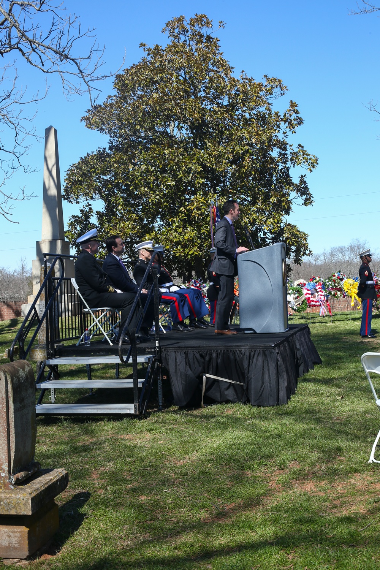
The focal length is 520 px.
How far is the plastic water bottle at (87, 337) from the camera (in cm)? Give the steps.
Edge pixels: (87, 327), (87, 345)
Physical size ≈ 23.4 cm
Apparent size = 345 - 327 = 18 px
Distance from the camera = focal length × physical size / apparent size = 520 × 23.4 / 18 = 676.0 cm
